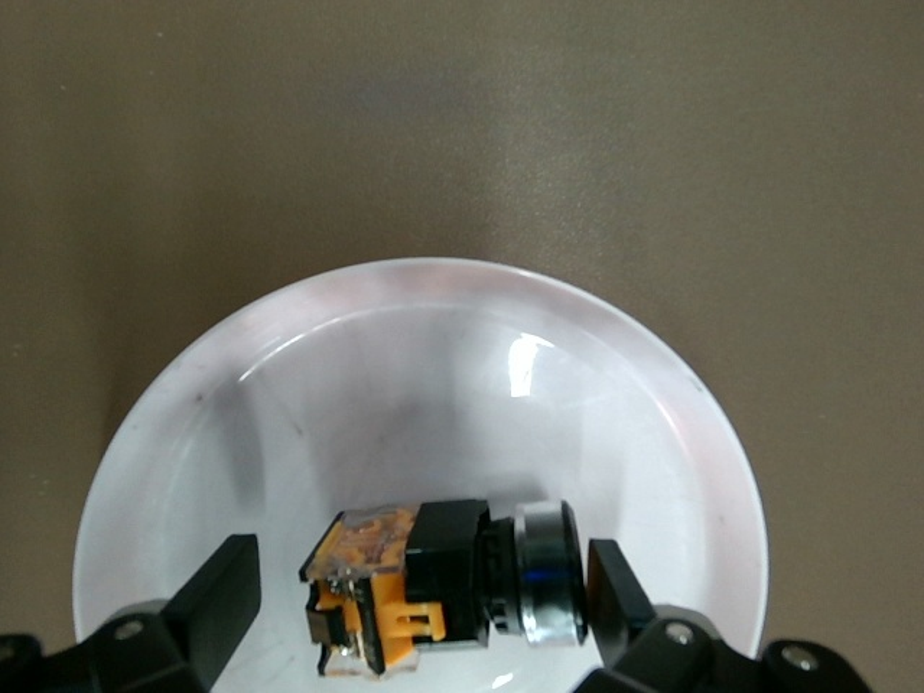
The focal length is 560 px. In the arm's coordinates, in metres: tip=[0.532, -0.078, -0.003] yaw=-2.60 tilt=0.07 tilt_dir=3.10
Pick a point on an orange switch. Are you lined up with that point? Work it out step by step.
Orange switch: at (432, 585)
Where the gripper would land: (428, 552)
Offset right in the picture ≈ 0.001 m
Offset up in the picture ≈ 0.009 m (as if seen from straight overhead; perspective puts the point's pixel below the landing spot)
Picture right, in the arm's axes = (cos(yaw), sin(yaw)) = (cos(-2.60), sin(-2.60)) = (-0.857, -0.516)
Picture up, in the arm's axes = (-sin(yaw), cos(yaw)) = (0.516, -0.857)
Move = offset right × picture right + offset up × picture up = 0.001 × (-0.857, -0.516) + 0.009 × (0.516, -0.857) = (0.004, -0.008) m
Goal = tip + move = (0.532, -0.078) + (0.004, -0.008) = (0.536, -0.086) m
Distance to move = √(0.004² + (-0.008)²) = 0.009 m
Lined up (within 0.02 m)? 0.009 < 0.02, so yes
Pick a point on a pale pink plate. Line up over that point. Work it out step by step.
Pale pink plate: at (432, 289)
Where the gripper would land: (428, 552)
Offset right in the picture ≈ 0.003 m
Offset up in the picture ≈ 0.076 m
Picture right, in the arm's axes = (cos(yaw), sin(yaw)) = (cos(-2.60), sin(-2.60)) = (-0.857, -0.516)
Picture up, in the arm's axes = (-sin(yaw), cos(yaw)) = (0.516, -0.857)
Move = offset right × picture right + offset up × picture up = 0.003 × (-0.857, -0.516) + 0.076 × (0.516, -0.857) = (0.037, -0.067) m
Goal = tip + move = (0.532, -0.078) + (0.037, -0.067) = (0.569, -0.145) m
Distance to move = √(0.037² + (-0.067)²) = 0.077 m
Lined up before moving (within 0.02 m)? 0.077 ≥ 0.02, so no
